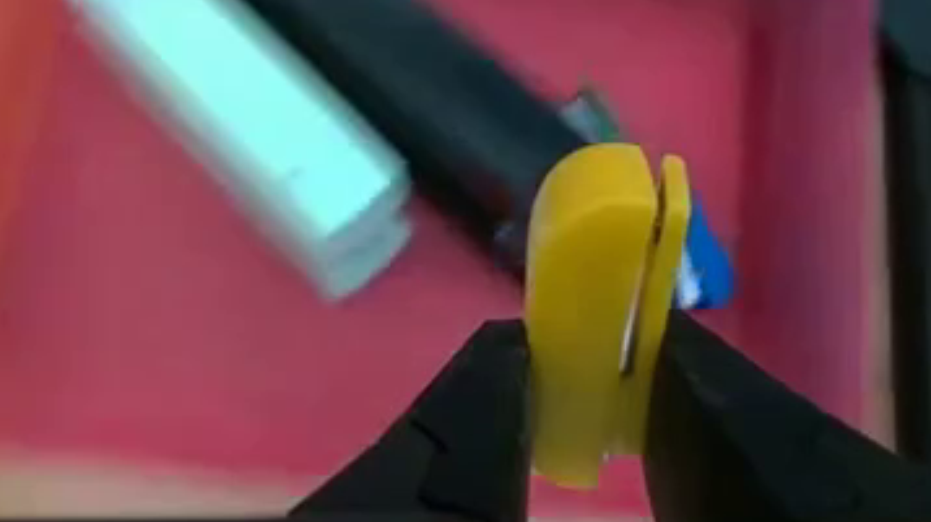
**Viewed from the camera, which direction does the black stapler at (404,79) move if it trades places with the small yellow stapler remover at (602,289): left or right?**
right

**Suppose someone mistakenly exchanged the positions of the pale stapler at (237,118) and the small yellow stapler remover at (602,289). Would the pale stapler at (237,118) end up on the right or left of the small yellow stapler remover at (602,289) from this camera's view?**
right

**Suppose a radar at the camera lens pinged once. Would the echo off the small yellow stapler remover at (602,289) arrive after the echo off the pale stapler at (237,118)?**
no

**To move the pale stapler at (237,118) farther from the middle of the picture, which way would it have to go, left or right?**
left

**Using top-left origin pixel coordinates, which of the small yellow stapler remover at (602,289) or the black stapler at (404,79) has the minimum vertical coordinate?**
the black stapler

**Which is nearer to bumping into the top border of the picture: the small yellow stapler remover at (602,289) or the pale stapler at (237,118)?**
the pale stapler

